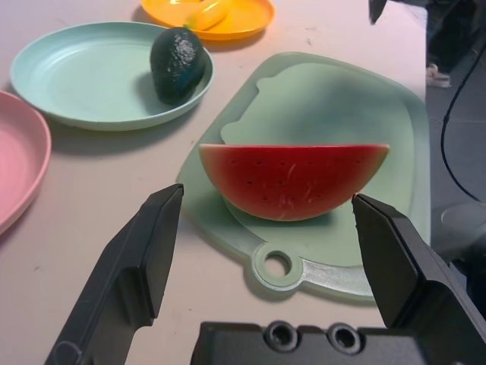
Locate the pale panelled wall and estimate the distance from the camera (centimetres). Pale panelled wall not found.
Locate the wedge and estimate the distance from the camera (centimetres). (295, 180), 20.9 cm
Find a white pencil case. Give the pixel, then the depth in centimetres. Not in the image.
